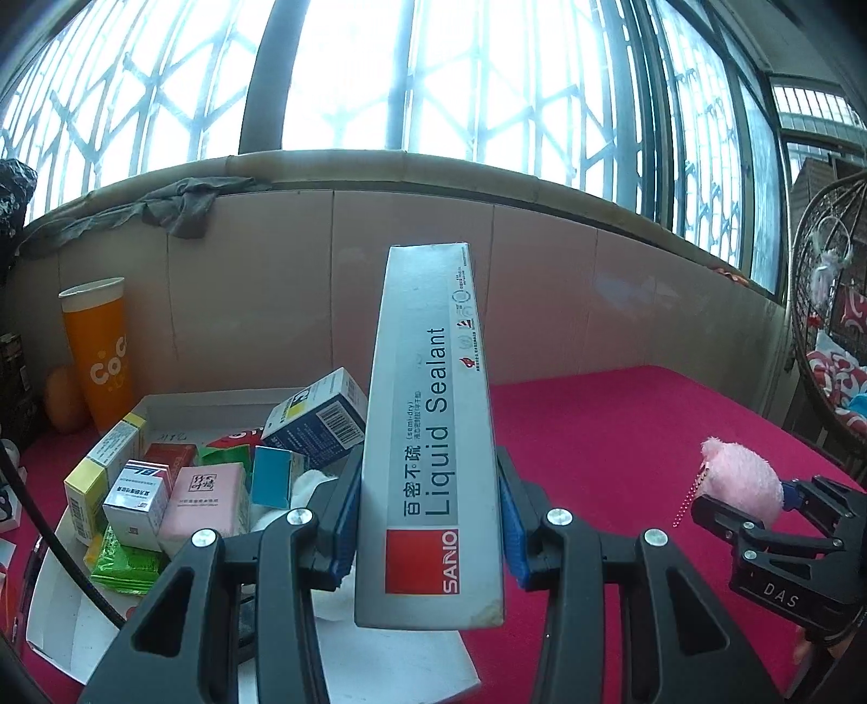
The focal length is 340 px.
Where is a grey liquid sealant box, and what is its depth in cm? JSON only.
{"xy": [428, 565], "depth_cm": 8.0}
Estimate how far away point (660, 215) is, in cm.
62.1
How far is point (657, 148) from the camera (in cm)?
56.3
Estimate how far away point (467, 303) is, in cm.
14.0
